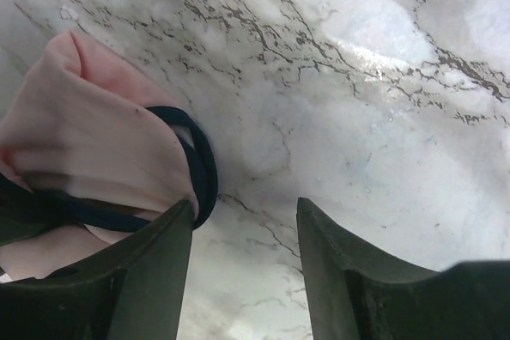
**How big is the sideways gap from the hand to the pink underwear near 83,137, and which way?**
left: 6.6 cm

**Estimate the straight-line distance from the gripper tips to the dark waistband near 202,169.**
approximately 2.4 cm

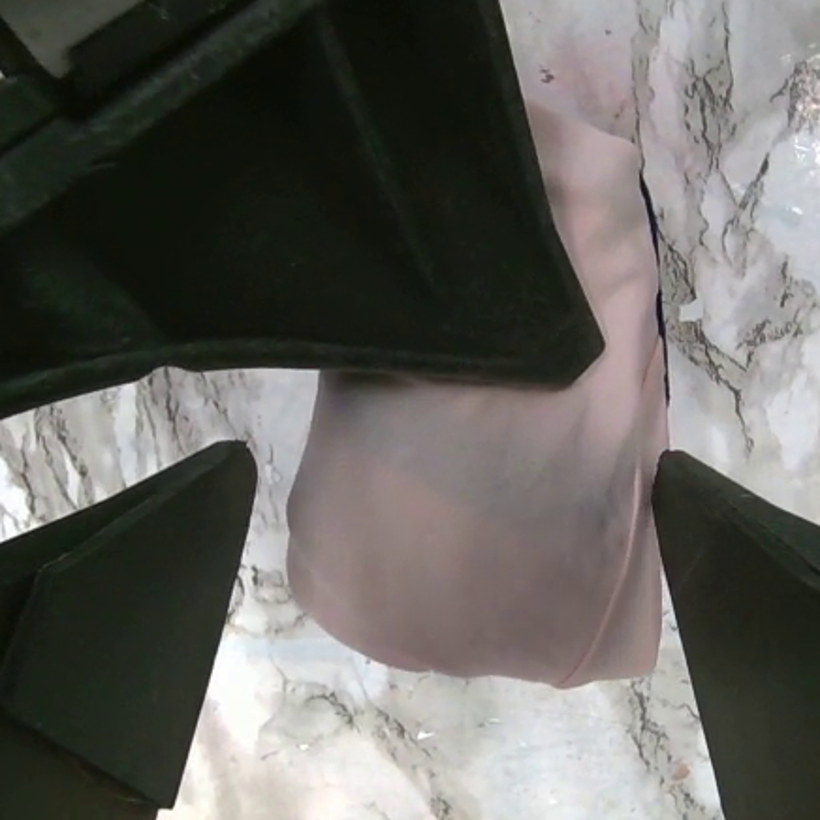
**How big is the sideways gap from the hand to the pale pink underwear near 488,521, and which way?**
right: 0.9 cm

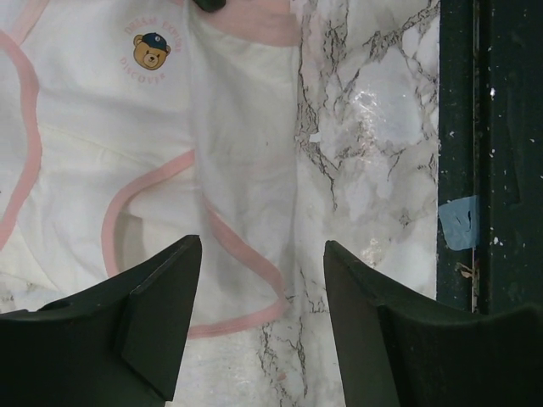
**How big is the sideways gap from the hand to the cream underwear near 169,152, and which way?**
left: 5.7 cm

